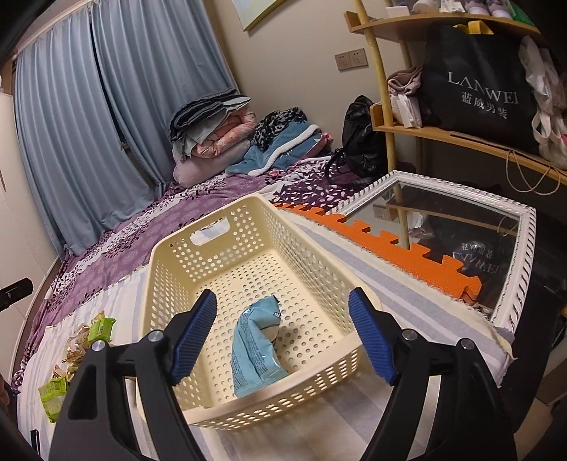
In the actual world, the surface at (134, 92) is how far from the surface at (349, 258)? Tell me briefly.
Straight-line distance, the surface at (134, 92) to the surface at (349, 258): 1739 millimetres.

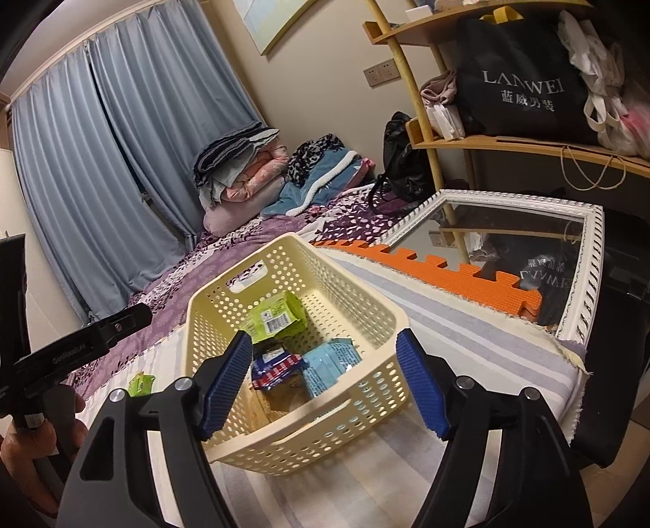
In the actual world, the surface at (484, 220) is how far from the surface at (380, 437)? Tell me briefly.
Straight-line distance, the surface at (484, 220) to the surface at (380, 437): 411 millimetres.

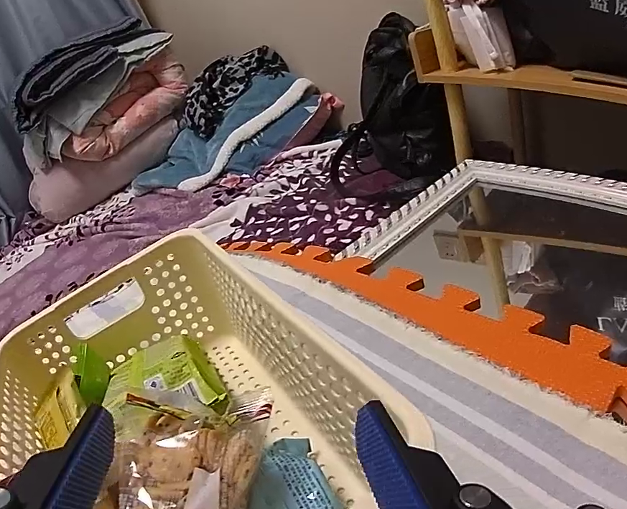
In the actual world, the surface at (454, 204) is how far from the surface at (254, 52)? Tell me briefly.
Straight-line distance, the surface at (454, 204) to the surface at (254, 52): 968 millimetres.

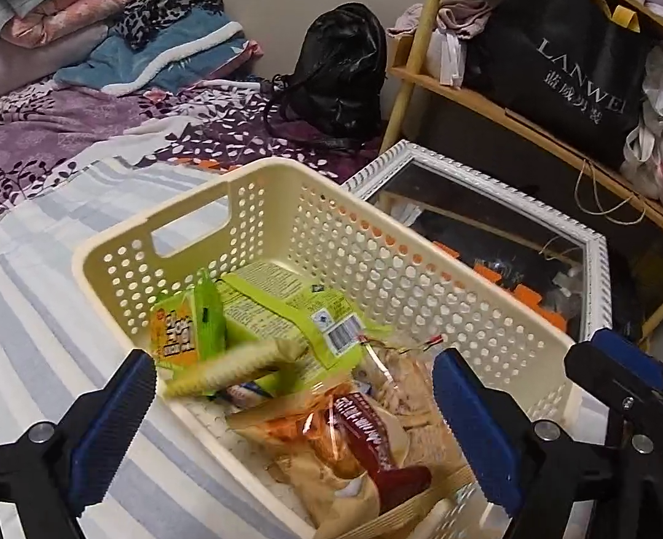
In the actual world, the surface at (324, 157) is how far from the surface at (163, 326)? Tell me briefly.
Straight-line distance, the surface at (324, 157) to the surface at (163, 326): 590 millimetres.

